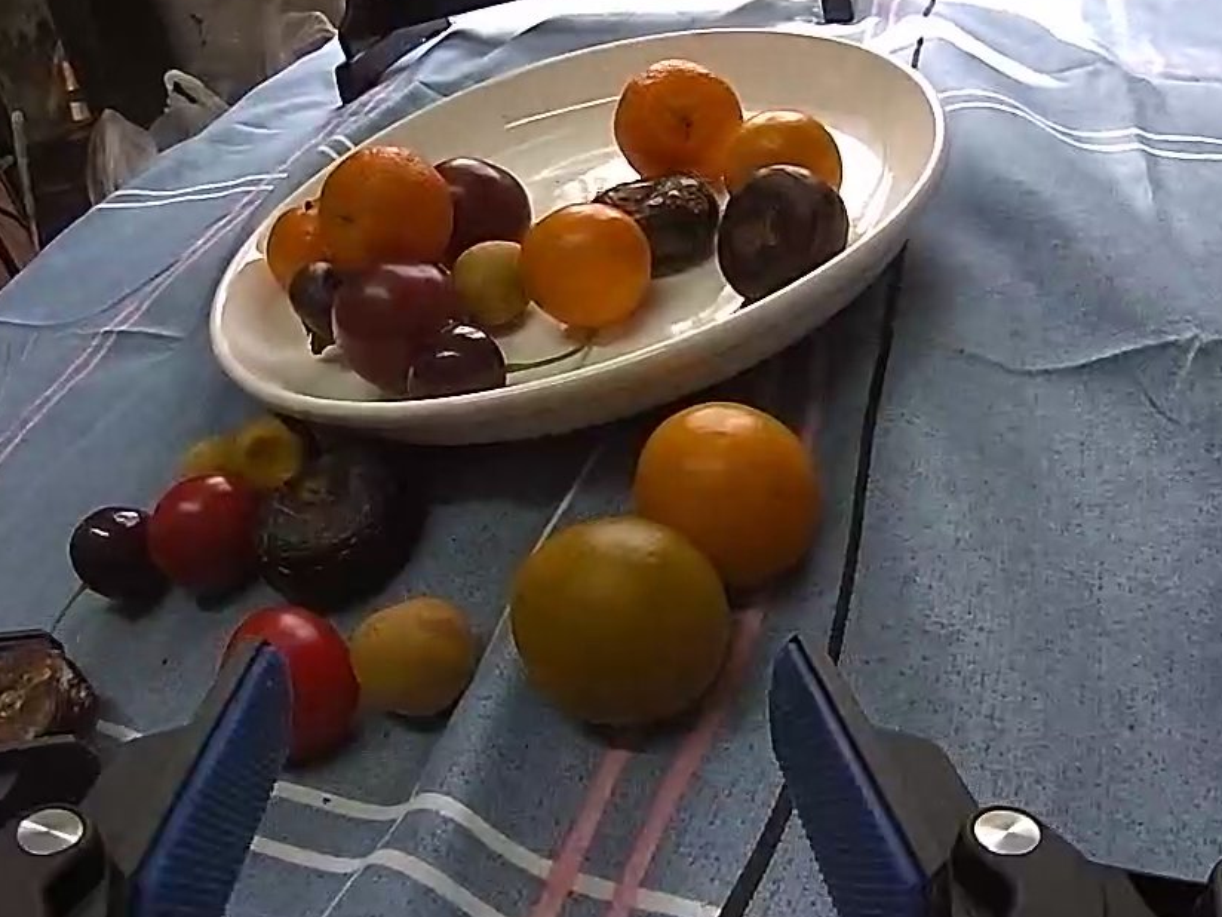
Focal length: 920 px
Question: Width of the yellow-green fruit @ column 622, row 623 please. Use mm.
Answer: 38 millimetres.

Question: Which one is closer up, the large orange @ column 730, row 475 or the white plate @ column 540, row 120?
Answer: The large orange.

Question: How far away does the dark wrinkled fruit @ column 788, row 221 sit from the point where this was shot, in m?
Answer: 0.231 metres.

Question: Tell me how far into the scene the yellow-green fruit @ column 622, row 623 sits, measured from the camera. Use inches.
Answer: 5.9 inches.

